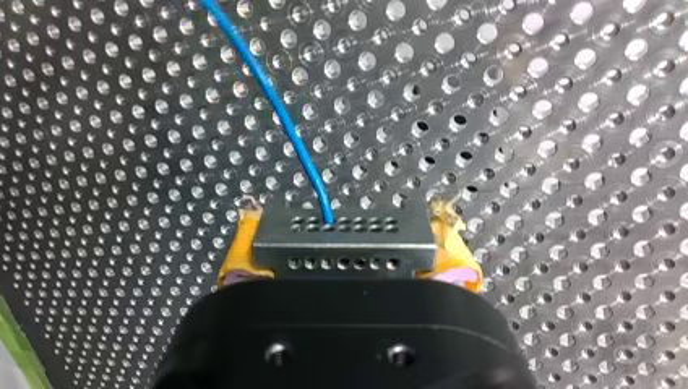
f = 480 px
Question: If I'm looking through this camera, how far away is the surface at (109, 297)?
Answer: approx. 42.0 cm

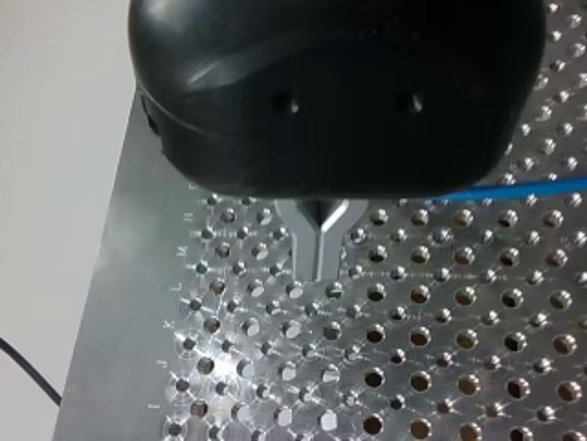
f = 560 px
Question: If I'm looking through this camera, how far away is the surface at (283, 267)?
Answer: approx. 28.7 cm

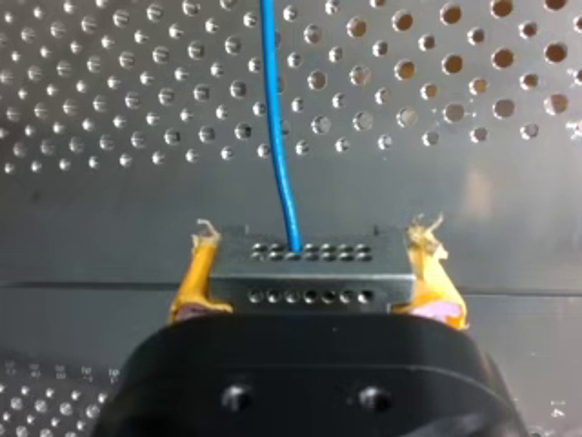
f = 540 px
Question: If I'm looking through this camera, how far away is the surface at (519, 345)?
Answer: approx. 24.6 cm

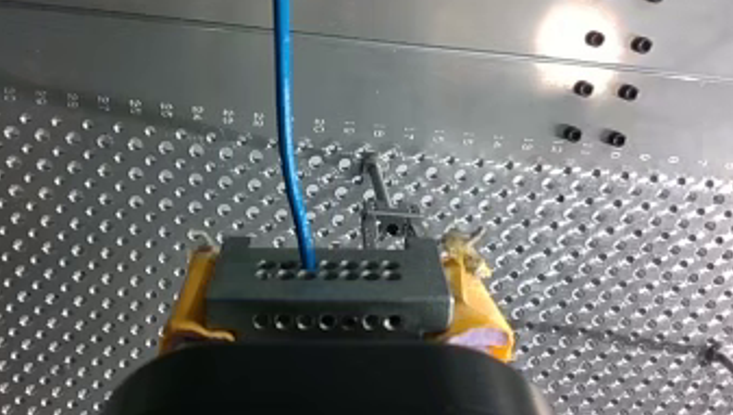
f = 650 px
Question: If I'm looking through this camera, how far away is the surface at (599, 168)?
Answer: approx. 45.8 cm

